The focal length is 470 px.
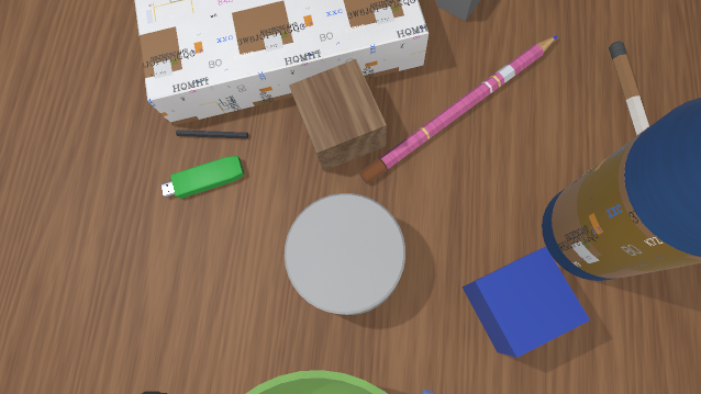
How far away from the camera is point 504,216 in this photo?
24.7cm

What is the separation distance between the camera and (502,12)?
0.911ft

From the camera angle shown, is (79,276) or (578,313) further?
(79,276)

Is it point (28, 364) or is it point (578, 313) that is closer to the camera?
point (578, 313)

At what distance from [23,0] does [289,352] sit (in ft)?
0.91

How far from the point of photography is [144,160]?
10.54 inches

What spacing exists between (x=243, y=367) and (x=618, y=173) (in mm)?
187

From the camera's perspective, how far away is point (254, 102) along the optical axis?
0.878 ft

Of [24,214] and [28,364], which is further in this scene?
[24,214]

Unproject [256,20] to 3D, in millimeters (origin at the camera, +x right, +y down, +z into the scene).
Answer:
(-49, -93, 249)

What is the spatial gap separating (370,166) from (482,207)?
0.206ft

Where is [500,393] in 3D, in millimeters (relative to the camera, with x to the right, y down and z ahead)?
(71, 94, 226)

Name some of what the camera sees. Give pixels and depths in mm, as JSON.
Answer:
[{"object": "pencil", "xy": [454, 111], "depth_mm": 256}, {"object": "bottle", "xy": [634, 204], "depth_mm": 157}, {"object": "cylinder", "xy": [345, 254], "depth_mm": 217}, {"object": "plug", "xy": [203, 177], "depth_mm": 256}, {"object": "box", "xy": [266, 48], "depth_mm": 244}, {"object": "block", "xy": [525, 304], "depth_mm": 202}]

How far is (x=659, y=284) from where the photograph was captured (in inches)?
9.20

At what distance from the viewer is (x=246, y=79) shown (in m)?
0.24

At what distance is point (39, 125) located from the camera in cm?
27.8

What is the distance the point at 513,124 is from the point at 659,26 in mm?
104

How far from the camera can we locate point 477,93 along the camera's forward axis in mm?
258
